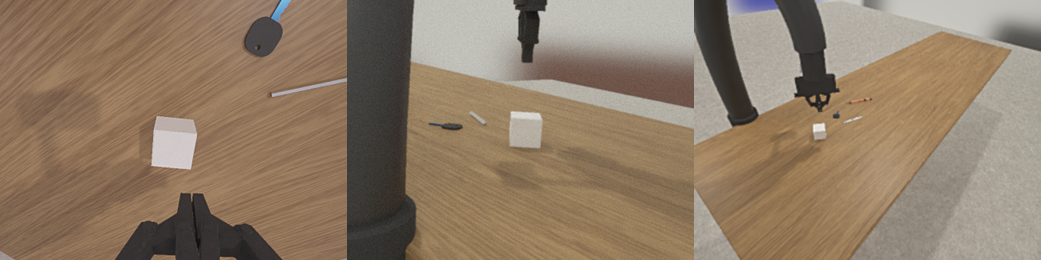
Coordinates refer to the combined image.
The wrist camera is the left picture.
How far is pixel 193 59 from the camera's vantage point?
166 mm

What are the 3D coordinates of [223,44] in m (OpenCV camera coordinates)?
(0.040, -0.068, 0.162)

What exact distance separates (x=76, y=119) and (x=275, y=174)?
8.54 inches

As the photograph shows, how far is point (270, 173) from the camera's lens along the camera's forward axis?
0.695 ft

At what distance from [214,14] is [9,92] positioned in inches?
7.46

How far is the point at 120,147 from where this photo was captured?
19.9 cm

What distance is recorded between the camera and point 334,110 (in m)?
0.184

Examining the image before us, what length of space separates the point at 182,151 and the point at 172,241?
0.291 feet

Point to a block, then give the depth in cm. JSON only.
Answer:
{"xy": [173, 142], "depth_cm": 15.8}

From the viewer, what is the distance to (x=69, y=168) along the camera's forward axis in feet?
0.686

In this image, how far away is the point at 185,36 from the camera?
16.0 cm

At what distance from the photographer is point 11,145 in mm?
198

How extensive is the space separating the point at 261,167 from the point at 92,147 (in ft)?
0.594

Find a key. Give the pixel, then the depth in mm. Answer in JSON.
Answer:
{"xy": [267, 30], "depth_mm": 156}

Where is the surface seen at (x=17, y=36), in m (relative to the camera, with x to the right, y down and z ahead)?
(-0.125, -0.074, 0.159)

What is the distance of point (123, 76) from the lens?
0.562ft
